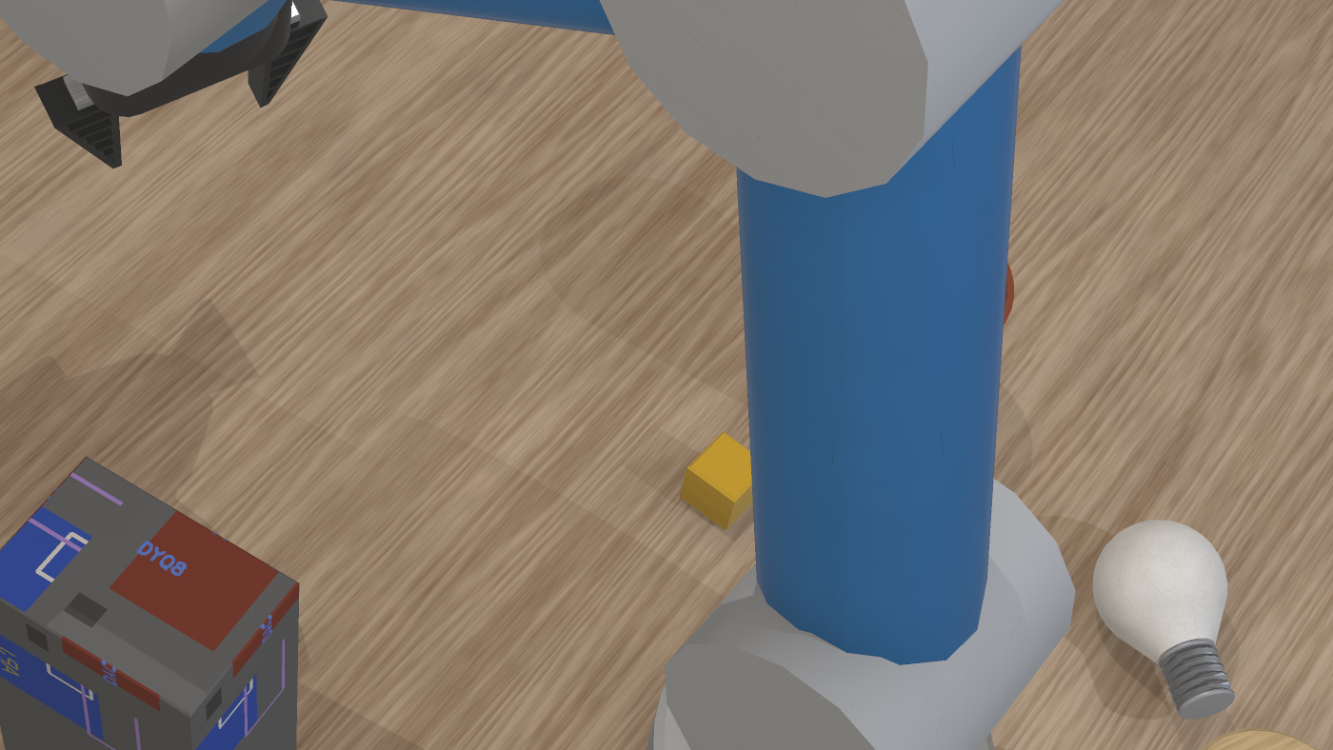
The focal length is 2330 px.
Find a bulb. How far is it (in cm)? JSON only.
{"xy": [1168, 608], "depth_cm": 100.0}
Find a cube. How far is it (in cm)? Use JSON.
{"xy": [720, 481], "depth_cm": 103.1}
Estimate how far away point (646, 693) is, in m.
0.996
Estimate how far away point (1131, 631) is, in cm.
101.1
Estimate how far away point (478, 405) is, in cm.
106.9
